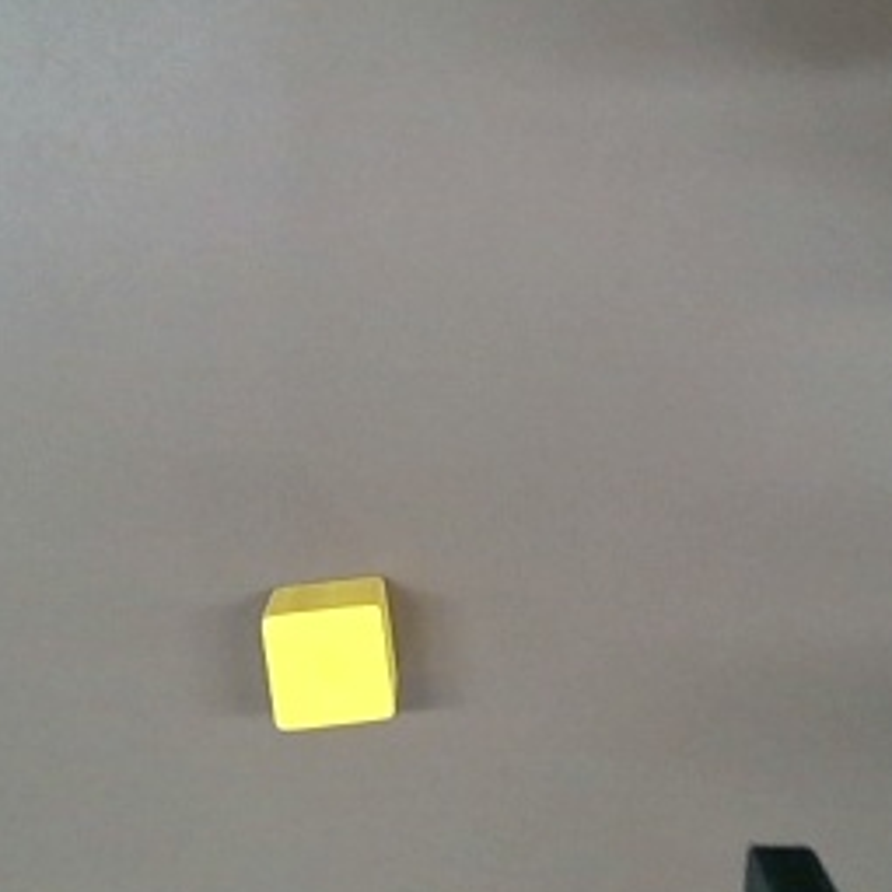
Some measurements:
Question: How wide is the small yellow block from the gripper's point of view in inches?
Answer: 2.1in

